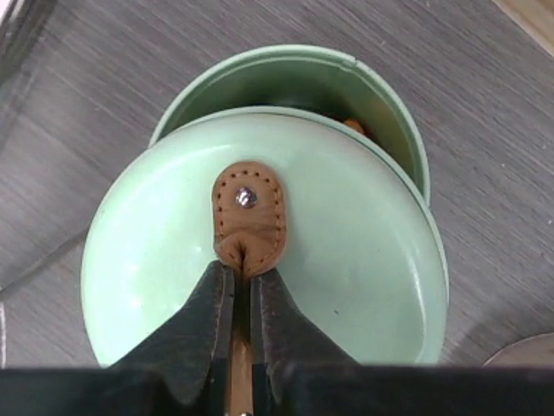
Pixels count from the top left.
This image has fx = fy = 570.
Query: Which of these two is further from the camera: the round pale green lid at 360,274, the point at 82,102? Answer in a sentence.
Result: Between the round pale green lid at 360,274 and the point at 82,102, the more distant from the lens is the point at 82,102.
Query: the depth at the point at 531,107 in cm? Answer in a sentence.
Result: The point at 531,107 lies at roughly 35.2cm from the camera.
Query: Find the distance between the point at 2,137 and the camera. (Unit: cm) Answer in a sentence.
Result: Looking through the camera, the point at 2,137 is about 36.0cm away.
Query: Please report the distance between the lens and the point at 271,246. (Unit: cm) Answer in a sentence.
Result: The point at 271,246 appears at a camera distance of 13.8cm.
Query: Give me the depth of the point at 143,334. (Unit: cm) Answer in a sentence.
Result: The depth of the point at 143,334 is 15.7cm.
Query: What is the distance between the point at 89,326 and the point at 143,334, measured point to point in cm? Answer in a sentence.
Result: Between the point at 89,326 and the point at 143,334, the distance is 1.6cm.
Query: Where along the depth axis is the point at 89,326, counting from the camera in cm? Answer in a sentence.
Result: The estimated depth of the point at 89,326 from the camera is 16.0cm.
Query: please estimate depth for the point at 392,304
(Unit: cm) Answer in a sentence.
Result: The point at 392,304 sits 14.6cm from the camera.
